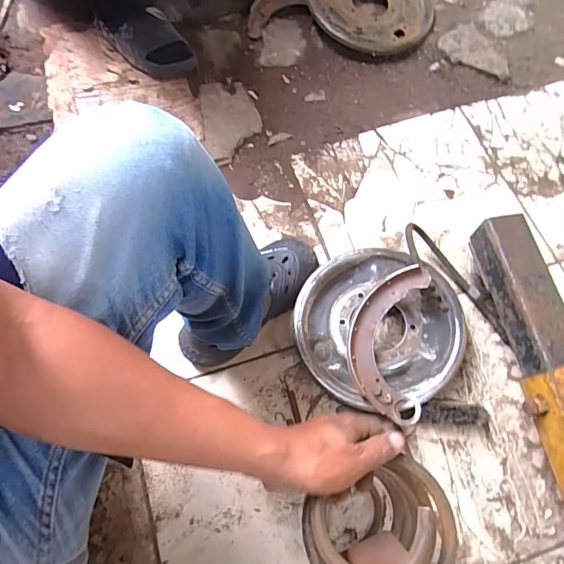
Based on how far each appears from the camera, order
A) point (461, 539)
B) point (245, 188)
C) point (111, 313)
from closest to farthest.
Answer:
point (111, 313), point (461, 539), point (245, 188)

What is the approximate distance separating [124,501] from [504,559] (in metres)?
0.561

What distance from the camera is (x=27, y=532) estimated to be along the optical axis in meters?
0.307

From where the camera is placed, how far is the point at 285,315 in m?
0.742

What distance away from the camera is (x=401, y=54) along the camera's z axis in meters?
0.977

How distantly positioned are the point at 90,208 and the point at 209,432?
17.8 centimetres

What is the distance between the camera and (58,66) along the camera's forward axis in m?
0.936

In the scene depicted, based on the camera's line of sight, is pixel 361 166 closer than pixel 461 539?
No

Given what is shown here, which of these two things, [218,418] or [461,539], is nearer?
[218,418]

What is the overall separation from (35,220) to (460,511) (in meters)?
0.668

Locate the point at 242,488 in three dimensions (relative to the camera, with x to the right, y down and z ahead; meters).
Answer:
(-0.060, 0.315, 0.624)

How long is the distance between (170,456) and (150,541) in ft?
1.285

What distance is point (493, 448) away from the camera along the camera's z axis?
643 mm

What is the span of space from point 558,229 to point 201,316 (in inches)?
27.21

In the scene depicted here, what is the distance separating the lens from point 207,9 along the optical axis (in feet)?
3.372

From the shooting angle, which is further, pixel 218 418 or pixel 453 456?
pixel 453 456

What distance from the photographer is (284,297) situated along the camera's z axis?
0.703 metres

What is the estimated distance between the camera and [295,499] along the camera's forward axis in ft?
2.035

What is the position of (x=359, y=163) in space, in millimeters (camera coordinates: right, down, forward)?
(161, -244, 875)

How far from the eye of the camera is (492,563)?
22.95 inches

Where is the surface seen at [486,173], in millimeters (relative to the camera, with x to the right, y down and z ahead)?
(415, -219, 858)

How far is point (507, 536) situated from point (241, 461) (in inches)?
20.19

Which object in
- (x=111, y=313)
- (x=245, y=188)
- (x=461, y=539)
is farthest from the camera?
(x=245, y=188)
